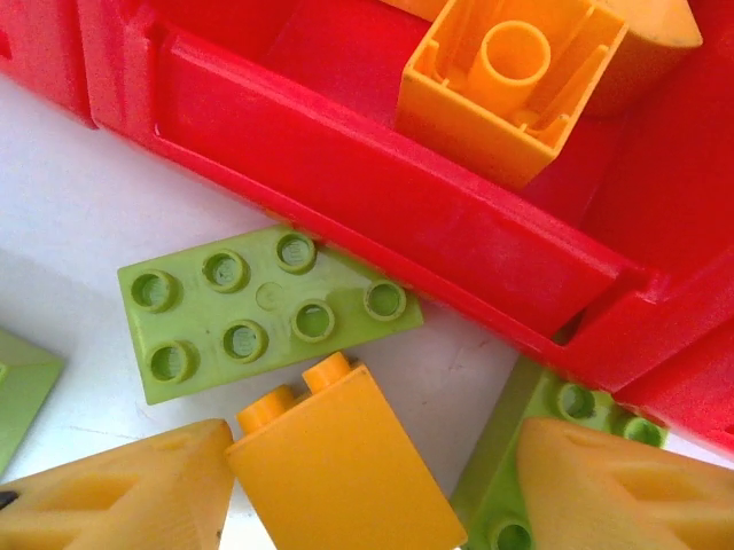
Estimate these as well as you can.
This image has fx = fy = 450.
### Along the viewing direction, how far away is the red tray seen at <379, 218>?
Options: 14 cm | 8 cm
8 cm

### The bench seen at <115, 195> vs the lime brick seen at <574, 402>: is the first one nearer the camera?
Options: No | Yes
No

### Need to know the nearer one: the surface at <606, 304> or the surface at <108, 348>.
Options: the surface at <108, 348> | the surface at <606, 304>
the surface at <606, 304>

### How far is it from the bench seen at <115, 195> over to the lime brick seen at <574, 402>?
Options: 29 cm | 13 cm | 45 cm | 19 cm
13 cm

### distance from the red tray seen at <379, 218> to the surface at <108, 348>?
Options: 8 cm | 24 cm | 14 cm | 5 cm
8 cm

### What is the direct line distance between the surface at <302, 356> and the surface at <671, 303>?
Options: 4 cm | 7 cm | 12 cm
7 cm

